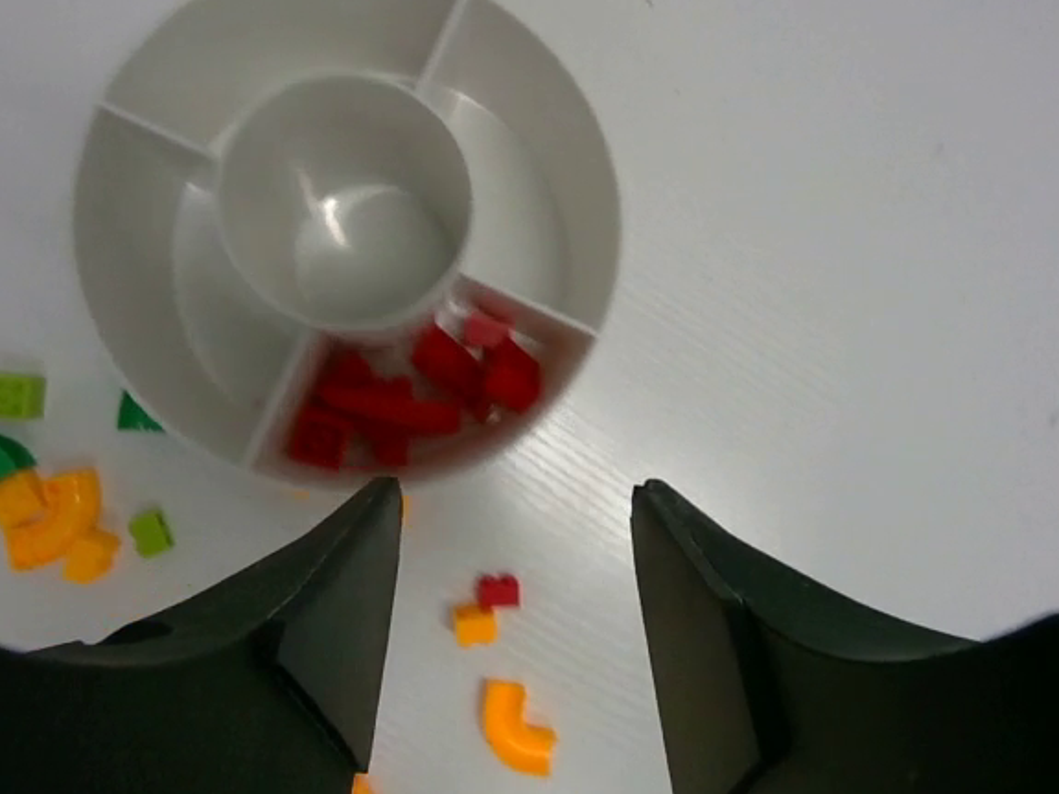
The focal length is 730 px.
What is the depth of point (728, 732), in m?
0.079
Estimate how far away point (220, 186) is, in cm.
16.8
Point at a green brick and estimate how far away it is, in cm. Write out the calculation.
Pixel: (10, 395)
Edge pixels: (11, 373), (11, 419)
Apparent size = 419 - 373 = 46 px
Physical size ≈ 1.7 cm
Distance = focal length * physical size / apparent size = 730 * 1.7 / 46 = 27.0 cm
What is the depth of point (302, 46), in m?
0.229
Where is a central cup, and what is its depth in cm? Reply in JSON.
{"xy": [341, 179], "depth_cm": 24.6}
